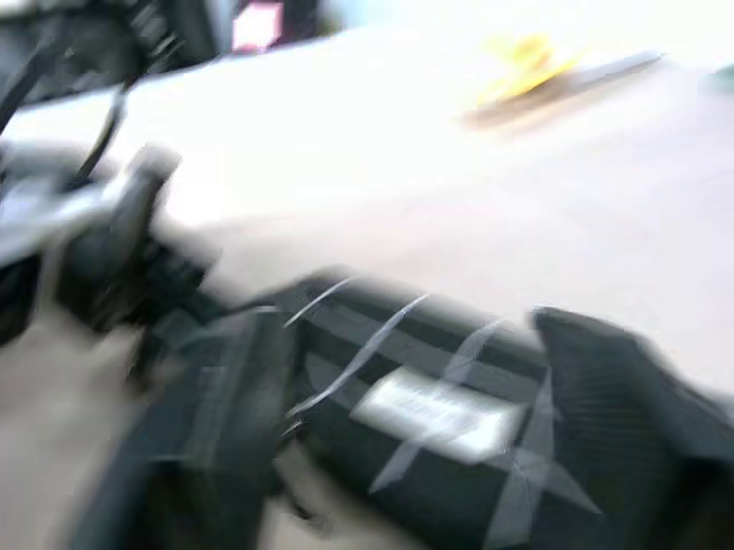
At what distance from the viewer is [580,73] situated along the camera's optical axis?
0.494 meters

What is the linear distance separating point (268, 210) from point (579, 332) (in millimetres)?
294

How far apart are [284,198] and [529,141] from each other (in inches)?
8.64

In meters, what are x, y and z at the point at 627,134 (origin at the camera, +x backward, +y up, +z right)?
(-0.389, 0.122, 0.231)

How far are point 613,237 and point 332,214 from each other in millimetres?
190

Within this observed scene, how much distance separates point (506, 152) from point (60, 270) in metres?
0.335

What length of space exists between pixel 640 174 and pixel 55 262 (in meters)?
0.375

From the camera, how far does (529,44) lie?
0.485 m

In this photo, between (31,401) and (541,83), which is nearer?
(31,401)

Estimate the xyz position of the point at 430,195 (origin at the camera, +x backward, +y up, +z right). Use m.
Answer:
(-0.345, 0.061, 0.053)

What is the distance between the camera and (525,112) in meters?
0.446

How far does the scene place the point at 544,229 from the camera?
0.296m

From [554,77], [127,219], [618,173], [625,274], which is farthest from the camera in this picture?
[554,77]

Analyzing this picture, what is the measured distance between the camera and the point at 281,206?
0.356 meters

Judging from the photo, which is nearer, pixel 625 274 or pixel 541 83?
pixel 625 274

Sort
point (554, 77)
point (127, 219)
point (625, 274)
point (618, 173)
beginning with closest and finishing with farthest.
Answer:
point (127, 219)
point (625, 274)
point (618, 173)
point (554, 77)

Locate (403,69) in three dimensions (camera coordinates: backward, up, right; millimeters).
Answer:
(-615, 281, 57)

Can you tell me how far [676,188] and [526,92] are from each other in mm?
217

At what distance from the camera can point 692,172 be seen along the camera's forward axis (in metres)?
0.332

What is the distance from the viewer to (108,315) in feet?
0.645

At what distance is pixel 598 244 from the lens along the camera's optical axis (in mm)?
279

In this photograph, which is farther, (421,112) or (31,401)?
(421,112)

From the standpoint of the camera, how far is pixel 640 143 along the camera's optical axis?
0.373m
